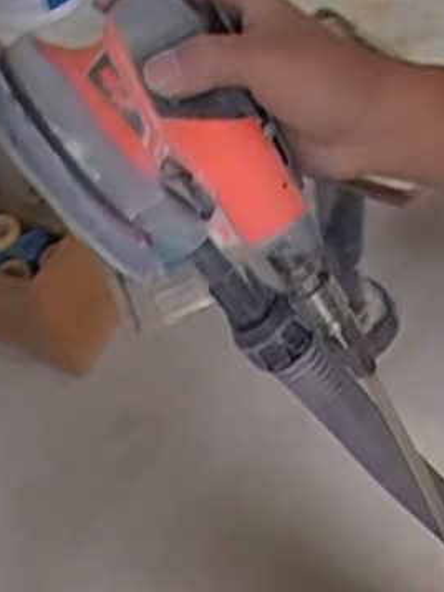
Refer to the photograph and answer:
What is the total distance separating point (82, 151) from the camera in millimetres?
450

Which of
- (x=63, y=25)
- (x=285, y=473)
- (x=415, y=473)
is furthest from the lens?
(x=285, y=473)

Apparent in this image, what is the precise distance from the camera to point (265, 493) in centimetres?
154.3

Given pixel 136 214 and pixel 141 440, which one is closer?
pixel 136 214

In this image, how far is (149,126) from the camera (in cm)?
47.8

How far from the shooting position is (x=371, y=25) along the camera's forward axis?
1.12 meters

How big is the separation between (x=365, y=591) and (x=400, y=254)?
23.08 inches

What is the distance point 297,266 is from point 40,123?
147mm

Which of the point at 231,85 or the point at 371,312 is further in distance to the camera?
the point at 371,312

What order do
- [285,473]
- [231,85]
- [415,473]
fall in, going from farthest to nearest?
[285,473]
[415,473]
[231,85]

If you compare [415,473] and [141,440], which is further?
[141,440]

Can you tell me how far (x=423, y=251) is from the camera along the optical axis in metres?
1.70

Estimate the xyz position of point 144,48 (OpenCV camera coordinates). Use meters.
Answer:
(-0.034, -0.109, 0.456)

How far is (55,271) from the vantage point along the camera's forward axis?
5.174 ft

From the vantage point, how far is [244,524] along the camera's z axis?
151.6cm

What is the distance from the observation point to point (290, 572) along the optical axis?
4.783 ft

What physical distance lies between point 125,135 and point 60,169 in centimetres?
5.1

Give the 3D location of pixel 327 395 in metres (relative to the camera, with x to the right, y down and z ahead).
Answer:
(0.060, 0.057, 0.558)

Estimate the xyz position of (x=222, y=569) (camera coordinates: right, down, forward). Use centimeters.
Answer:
(0.1, 41.5, 147.5)

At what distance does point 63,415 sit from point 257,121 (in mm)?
1219

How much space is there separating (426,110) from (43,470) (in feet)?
4.04

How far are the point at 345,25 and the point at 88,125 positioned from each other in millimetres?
716

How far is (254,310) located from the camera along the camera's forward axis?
0.52 metres
